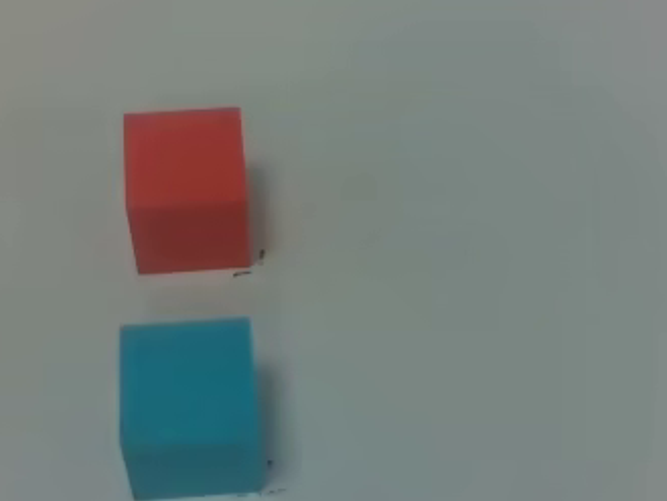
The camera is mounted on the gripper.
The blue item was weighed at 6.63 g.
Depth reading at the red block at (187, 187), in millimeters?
Approximately 402 mm.
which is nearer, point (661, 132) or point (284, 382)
Point (284, 382).
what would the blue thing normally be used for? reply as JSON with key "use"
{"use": "stacking, building or pick-and-place practice"}
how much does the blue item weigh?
The blue item weighs 6.63 g.
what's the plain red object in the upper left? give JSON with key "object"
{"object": "cube-shaped block"}
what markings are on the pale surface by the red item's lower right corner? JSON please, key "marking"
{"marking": "short dark pen-like strokes"}
